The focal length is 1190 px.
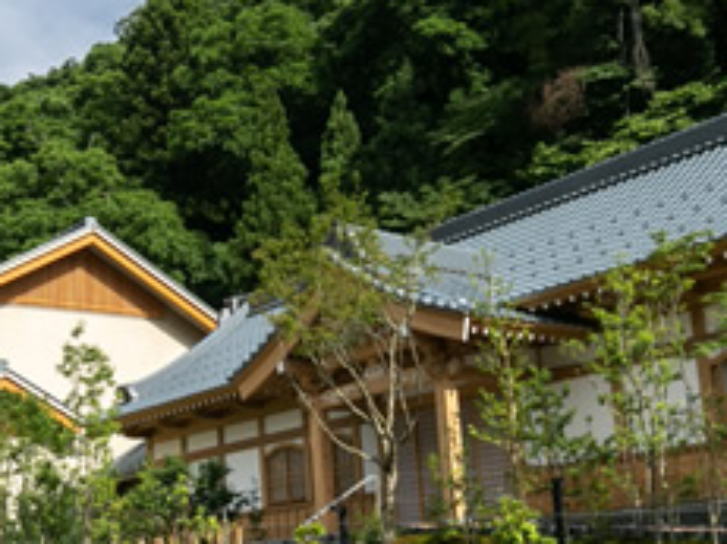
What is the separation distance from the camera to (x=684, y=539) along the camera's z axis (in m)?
10.7

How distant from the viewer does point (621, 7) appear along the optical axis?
33202 mm

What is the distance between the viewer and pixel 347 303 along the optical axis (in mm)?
12889

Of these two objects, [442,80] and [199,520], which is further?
[442,80]

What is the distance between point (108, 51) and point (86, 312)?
86.2 ft

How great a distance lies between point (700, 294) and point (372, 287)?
375 cm

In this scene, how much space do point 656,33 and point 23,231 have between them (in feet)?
64.2

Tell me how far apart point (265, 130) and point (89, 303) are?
12931 mm

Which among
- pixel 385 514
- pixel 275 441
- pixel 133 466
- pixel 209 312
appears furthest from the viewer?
pixel 209 312

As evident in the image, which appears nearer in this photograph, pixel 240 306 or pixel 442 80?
pixel 240 306

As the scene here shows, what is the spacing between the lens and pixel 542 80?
110ft

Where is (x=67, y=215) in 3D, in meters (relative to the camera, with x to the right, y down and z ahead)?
(-9.16, -1.76, 36.56)

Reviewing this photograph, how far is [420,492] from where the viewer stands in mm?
16698

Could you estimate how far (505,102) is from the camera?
34.3 m

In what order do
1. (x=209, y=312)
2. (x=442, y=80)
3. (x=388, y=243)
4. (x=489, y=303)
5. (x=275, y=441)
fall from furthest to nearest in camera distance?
(x=442, y=80)
(x=209, y=312)
(x=275, y=441)
(x=388, y=243)
(x=489, y=303)

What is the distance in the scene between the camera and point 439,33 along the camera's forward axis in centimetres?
3746

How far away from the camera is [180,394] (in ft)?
64.5

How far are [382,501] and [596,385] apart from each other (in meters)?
3.97

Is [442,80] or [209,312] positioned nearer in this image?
[209,312]

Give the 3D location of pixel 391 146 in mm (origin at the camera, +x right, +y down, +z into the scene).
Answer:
(851, -3891, 36838)

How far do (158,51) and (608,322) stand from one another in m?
36.1

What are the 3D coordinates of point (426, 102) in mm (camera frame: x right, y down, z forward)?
(1993, -5455, 38306)

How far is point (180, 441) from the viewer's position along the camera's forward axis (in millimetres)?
21682
